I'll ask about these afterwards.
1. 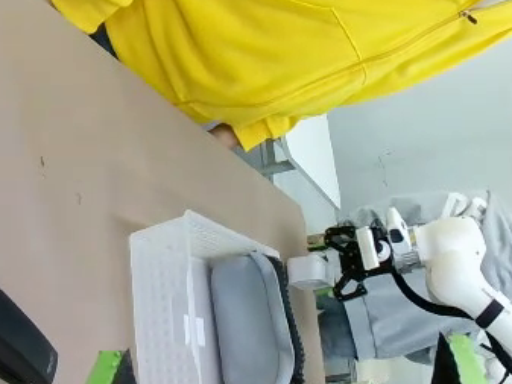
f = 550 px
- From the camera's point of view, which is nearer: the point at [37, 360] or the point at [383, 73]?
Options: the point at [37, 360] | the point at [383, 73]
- the point at [37, 360]
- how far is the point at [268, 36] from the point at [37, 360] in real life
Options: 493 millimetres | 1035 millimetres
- 493 millimetres
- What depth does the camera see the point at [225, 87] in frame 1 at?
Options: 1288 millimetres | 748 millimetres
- 748 millimetres
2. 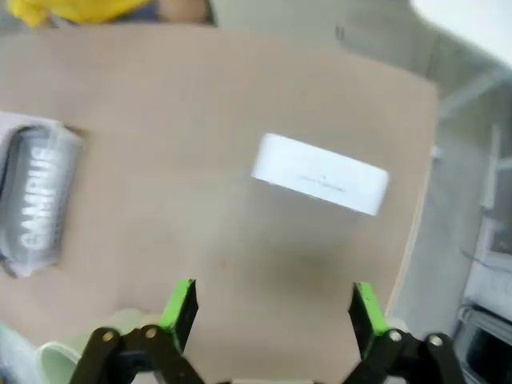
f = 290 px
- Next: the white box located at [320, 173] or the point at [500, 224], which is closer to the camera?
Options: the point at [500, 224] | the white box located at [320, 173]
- the white box located at [320, 173]
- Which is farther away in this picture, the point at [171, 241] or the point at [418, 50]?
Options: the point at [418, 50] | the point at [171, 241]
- the point at [418, 50]
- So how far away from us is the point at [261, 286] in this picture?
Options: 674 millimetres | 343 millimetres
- 343 millimetres
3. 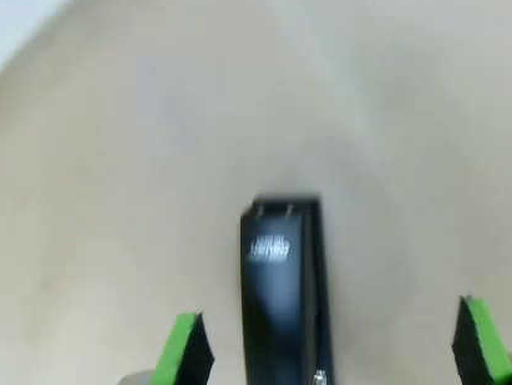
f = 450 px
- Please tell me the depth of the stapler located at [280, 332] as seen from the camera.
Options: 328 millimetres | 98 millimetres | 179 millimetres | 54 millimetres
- 179 millimetres
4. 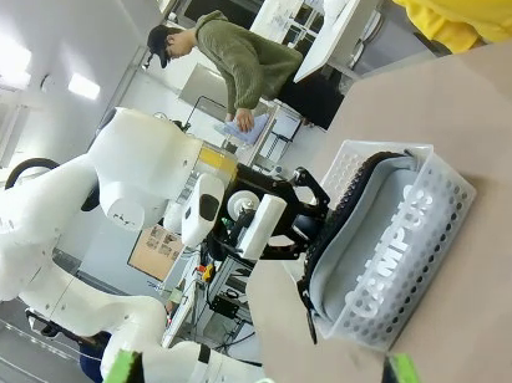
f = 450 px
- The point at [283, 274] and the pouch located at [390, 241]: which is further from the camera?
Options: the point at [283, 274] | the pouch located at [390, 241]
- the point at [283, 274]
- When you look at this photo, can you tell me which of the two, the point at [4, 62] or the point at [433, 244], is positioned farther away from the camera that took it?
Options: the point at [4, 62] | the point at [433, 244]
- the point at [4, 62]
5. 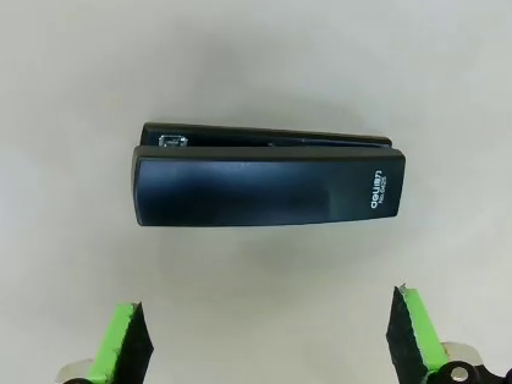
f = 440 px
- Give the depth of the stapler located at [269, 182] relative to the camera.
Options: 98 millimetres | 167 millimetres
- 167 millimetres
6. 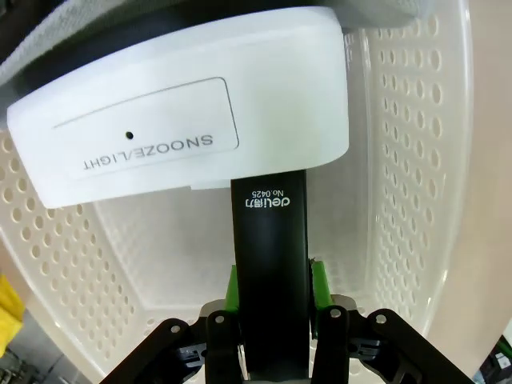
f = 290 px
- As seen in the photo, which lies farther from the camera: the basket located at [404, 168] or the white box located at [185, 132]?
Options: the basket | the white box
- the basket
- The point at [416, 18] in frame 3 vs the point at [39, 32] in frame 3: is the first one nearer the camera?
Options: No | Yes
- Yes
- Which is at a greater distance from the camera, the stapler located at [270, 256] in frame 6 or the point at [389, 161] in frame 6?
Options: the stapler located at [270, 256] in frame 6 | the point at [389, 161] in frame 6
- the point at [389, 161] in frame 6
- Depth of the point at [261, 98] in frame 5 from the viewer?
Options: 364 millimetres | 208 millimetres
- 208 millimetres
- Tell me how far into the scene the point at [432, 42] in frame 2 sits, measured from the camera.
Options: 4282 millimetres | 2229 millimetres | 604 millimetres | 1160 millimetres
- 1160 millimetres
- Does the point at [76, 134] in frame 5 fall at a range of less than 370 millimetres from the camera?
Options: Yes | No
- Yes
